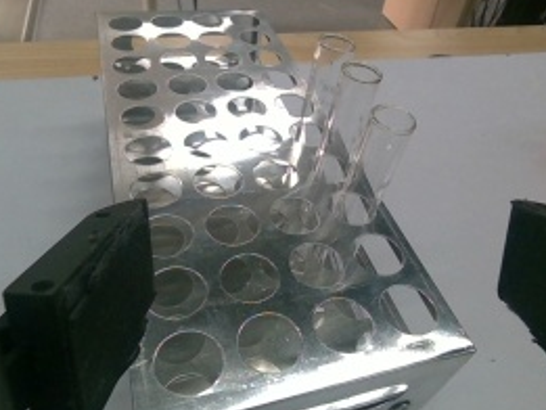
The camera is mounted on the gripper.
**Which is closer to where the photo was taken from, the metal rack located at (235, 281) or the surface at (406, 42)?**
The metal rack located at (235, 281)

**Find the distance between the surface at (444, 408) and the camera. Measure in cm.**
19.7 cm

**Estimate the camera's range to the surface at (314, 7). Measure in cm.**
218.8 cm

